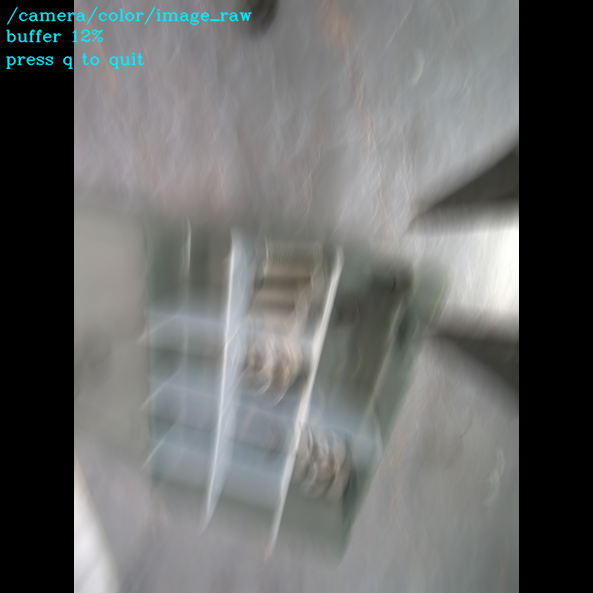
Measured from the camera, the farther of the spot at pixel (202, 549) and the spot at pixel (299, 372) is the spot at pixel (202, 549).
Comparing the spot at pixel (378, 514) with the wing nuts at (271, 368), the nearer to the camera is the wing nuts at (271, 368).
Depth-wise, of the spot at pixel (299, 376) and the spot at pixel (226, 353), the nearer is the spot at pixel (226, 353).
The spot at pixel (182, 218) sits 21.6 centimetres from the camera.
